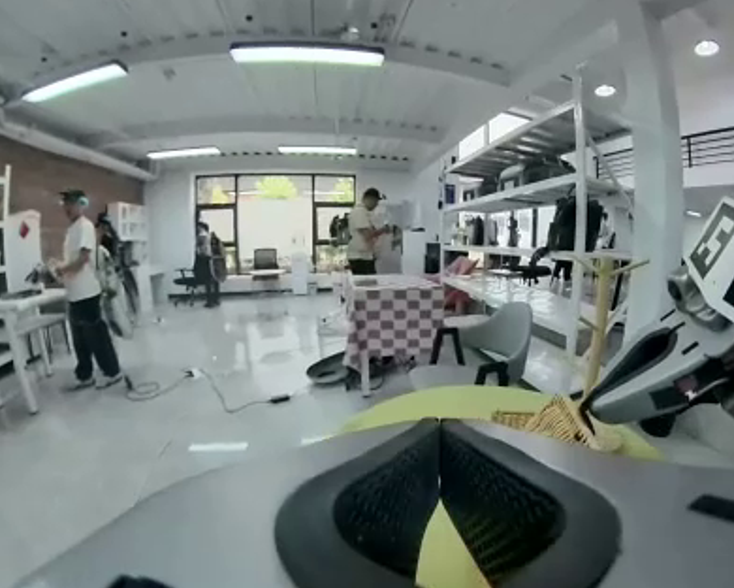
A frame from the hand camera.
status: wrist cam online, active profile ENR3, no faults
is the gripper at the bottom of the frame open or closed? Looks closed, tips touching
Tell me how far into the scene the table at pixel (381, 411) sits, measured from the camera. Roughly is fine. 0.6 meters, roughly.
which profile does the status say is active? ENR3
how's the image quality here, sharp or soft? It's a bit soft and washed out, with wide-angle distortion.
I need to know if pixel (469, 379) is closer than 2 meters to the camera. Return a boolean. true
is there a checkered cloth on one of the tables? Yes, a table near the middle has a checkered cloth over it.
